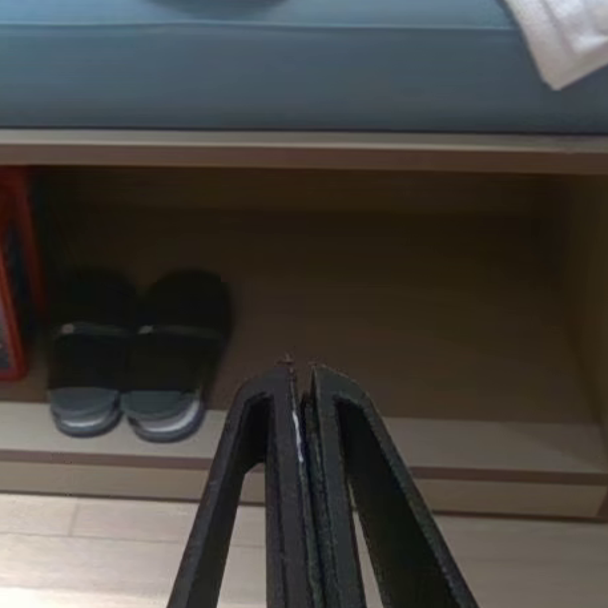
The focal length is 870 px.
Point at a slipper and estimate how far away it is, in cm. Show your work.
Position in the image: (182, 335)
Endpoints: (132, 346), (217, 365)
Span in pixels = sqrt((217 - 132)^2 + (365 - 346)^2) = 87 px
Actual span ≈ 10.1 cm
Distance from the camera = focal length * actual span / span in pixels = 870 * 10.1 / 87 = 101.0 cm
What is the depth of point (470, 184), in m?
1.202
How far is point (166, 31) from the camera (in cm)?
64.3
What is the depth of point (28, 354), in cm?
101.8
